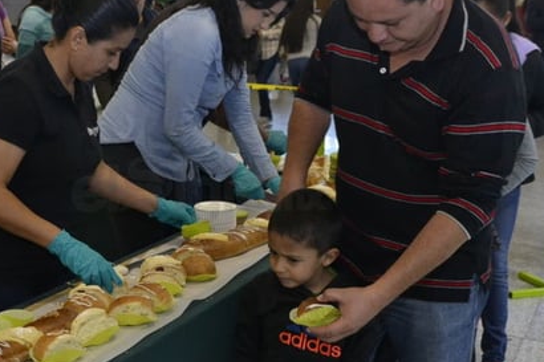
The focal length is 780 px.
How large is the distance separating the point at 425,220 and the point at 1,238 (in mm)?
1082

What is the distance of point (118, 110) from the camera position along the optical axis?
260 cm

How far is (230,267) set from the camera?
2.20 meters

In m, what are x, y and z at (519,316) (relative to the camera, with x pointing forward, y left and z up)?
(4.04, -1.24, -0.68)

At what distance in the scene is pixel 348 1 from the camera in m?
1.60

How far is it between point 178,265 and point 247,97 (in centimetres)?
102

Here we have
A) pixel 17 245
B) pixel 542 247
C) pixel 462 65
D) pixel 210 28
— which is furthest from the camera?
pixel 542 247

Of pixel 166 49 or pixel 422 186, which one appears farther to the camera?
pixel 166 49

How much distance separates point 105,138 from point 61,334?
118cm

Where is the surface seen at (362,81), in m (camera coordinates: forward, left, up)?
(1.78, -0.20, 0.22)

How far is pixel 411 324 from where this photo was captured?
74.1 inches

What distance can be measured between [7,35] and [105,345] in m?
4.37

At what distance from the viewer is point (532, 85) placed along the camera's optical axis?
3.29 meters

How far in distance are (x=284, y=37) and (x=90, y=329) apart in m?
6.55

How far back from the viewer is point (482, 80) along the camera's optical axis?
1.62 m

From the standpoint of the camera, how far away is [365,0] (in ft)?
5.01

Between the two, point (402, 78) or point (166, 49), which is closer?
point (402, 78)

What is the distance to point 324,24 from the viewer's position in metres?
1.92

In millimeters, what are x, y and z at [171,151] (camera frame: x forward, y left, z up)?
(2687, 351, 102)

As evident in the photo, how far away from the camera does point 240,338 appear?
1.95 meters

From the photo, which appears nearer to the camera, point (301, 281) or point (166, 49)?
point (301, 281)

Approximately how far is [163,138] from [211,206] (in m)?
0.29

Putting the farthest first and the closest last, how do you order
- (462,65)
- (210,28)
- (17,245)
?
(210,28), (17,245), (462,65)
